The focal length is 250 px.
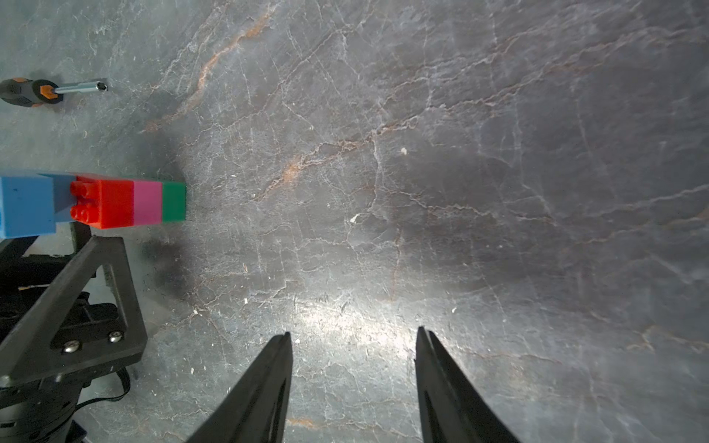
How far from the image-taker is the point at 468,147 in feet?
0.417

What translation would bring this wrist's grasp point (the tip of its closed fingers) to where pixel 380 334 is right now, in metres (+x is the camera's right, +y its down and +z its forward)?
(0.018, 0.019, 0.058)

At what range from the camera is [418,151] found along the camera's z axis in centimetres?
13.7

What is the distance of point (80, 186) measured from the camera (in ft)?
0.565

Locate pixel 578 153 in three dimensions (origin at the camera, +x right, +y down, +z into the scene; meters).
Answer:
(0.101, -0.025, 0.109)

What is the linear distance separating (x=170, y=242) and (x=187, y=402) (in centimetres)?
14.6

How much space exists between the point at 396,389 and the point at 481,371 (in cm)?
5.1

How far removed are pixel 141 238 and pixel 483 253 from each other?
0.310 metres

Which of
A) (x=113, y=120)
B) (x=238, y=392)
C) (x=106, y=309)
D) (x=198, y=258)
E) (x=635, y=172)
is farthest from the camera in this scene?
(x=113, y=120)

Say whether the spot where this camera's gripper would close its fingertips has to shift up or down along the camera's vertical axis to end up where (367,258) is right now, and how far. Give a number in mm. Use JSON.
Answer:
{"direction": "up", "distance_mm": 25}

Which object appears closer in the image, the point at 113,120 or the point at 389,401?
the point at 389,401

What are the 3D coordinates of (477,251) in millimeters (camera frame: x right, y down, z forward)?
(66, 18, 128)

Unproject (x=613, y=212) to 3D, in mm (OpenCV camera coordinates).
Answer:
(113, -1, 106)

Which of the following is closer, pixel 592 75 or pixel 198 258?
pixel 592 75

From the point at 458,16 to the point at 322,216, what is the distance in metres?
0.126

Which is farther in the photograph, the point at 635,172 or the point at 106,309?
the point at 106,309

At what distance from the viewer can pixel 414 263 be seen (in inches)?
5.59

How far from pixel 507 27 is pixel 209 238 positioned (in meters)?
0.239

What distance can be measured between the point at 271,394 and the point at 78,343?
6.74 inches

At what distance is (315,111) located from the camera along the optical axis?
162 mm

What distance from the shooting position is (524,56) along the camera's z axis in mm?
115

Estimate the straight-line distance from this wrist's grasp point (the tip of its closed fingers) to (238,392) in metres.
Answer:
0.042

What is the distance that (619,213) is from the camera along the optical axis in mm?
105

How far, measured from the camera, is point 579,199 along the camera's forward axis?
110 mm

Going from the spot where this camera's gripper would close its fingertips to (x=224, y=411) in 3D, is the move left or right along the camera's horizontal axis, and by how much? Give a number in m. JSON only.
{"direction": "left", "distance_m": 0.032}

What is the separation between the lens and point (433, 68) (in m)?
0.132

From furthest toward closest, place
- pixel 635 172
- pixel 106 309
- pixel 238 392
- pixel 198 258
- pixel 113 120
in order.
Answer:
pixel 113 120 > pixel 198 258 > pixel 106 309 > pixel 635 172 > pixel 238 392
